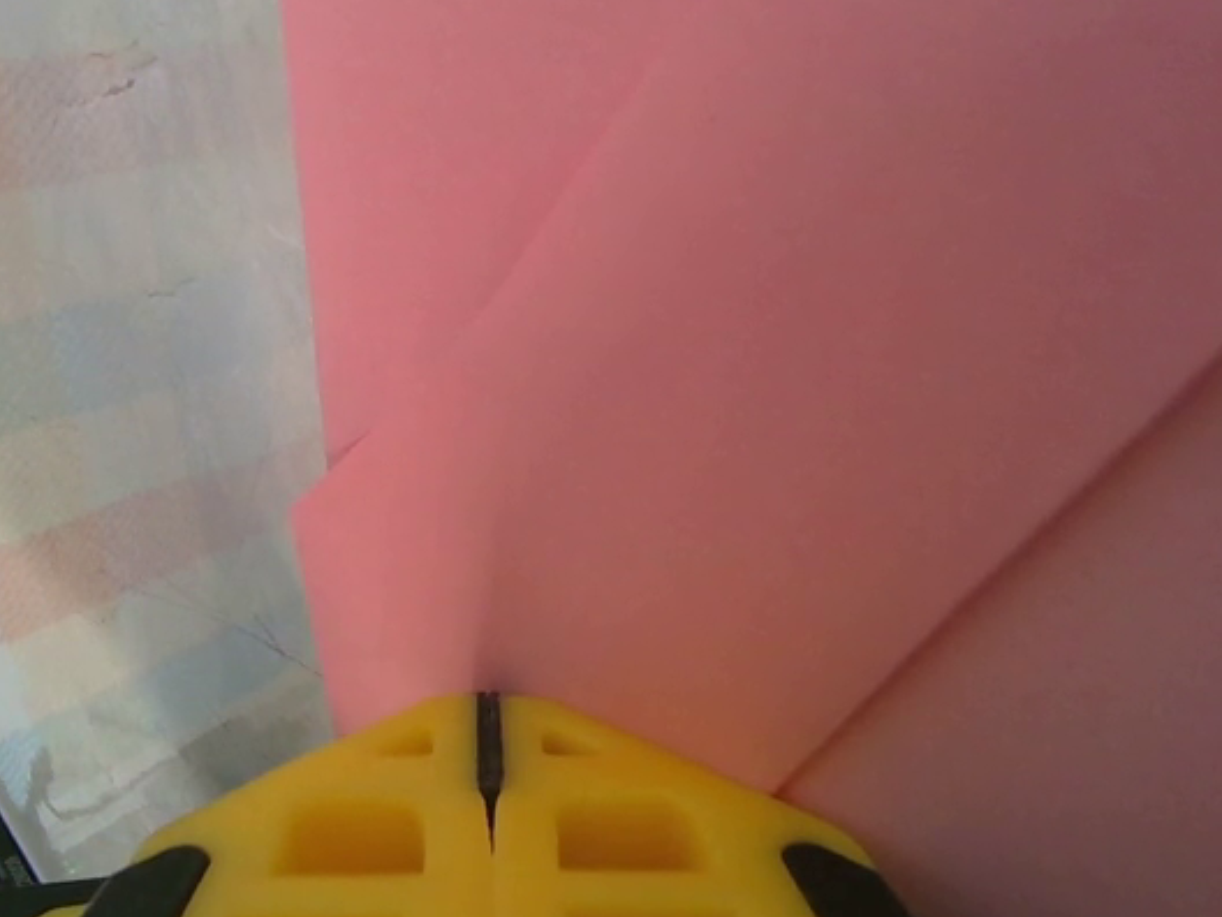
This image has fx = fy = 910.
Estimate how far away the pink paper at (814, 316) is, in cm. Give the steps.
Real span: about 3.6 cm
Endpoints: (599, 149), (1059, 507)
Apparent span = sqrt((1059 - 599)^2 + (507 - 149)^2) = 583 px
Depth = focal length * real span / apparent span = 910 * 3.6 / 583 = 5.6 cm
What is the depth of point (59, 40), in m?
0.126
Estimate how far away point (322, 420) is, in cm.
10.4
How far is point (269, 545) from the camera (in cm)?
12.5
